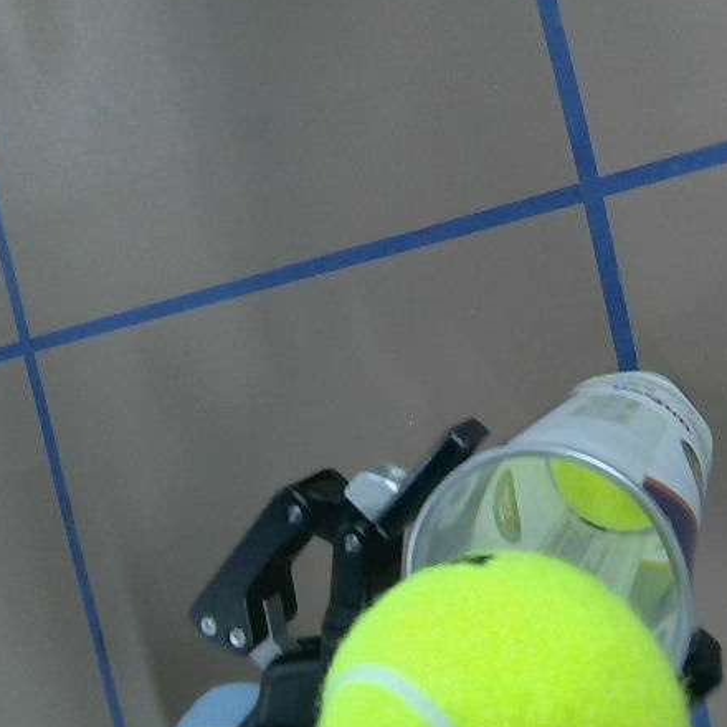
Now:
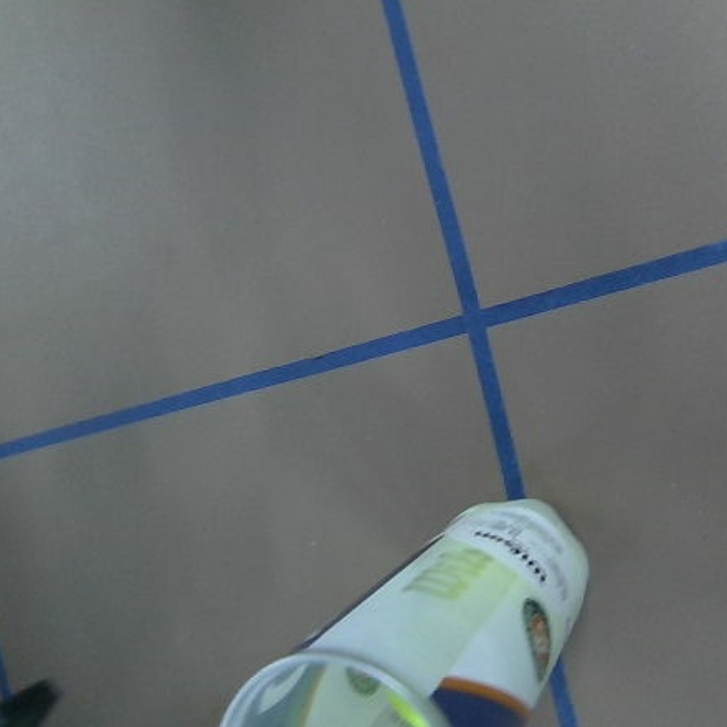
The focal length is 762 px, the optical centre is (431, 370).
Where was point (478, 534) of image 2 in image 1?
[616, 387]
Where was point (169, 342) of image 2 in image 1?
[261, 217]
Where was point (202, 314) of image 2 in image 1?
[297, 187]
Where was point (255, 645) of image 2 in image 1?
hidden
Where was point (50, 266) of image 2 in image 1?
[133, 140]
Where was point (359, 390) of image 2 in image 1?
[464, 264]
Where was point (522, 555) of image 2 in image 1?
[665, 406]
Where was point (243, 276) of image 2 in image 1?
[343, 147]
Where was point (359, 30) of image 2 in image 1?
out of view
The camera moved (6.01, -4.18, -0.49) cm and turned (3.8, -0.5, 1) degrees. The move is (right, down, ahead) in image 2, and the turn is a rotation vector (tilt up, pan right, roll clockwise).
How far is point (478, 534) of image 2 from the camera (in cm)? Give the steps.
Same point in image 1: (616, 387)
Lens distortion: small
Corrected for the turn = (616, 387) rotated by (-3.8, 0.5, -1) degrees = (624, 434)
Shift in x = 624 - 478 = 146 px
Pixels from centre = 624 - 431 = 193 px
Depth = (focal length * move right - pixels from centre * move ahead) / shift = (762 * 6.01 - 193 * (-0.49)) / 146 = (4579.62 - (-94.57)) / 146 = 4674.19 / 146 = 32.0 cm
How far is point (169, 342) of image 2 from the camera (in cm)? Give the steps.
Same point in image 1: (261, 217)
Lens distortion: small
Corrected for the turn = (261, 217) rotated by (-3.8, 0.5, -1) degrees = (268, 272)
Shift in x = 268 - 169 = 99 px
Pixels from centre = 268 - 431 = -163 px
Depth = (focal length * move right - pixels from centre * move ahead) / shift = (762 * 6.01 - (-163) * (-0.49)) / 99 = (4579.62 - 79.87) / 99 = 4499.75 / 99 = 45.5 cm
